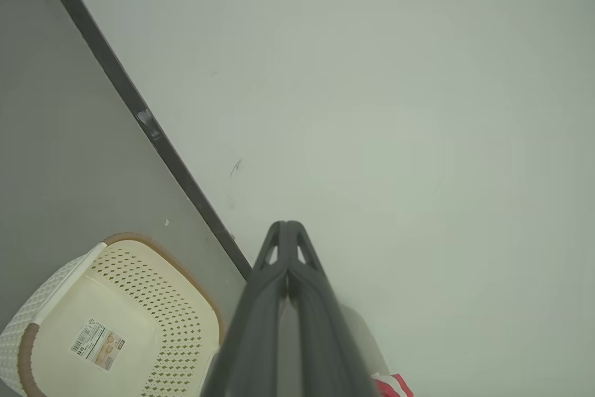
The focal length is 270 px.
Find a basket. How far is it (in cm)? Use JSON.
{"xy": [113, 332], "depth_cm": 43.7}
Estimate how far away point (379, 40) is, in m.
0.470
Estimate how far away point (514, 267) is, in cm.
64.4
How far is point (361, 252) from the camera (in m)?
0.716
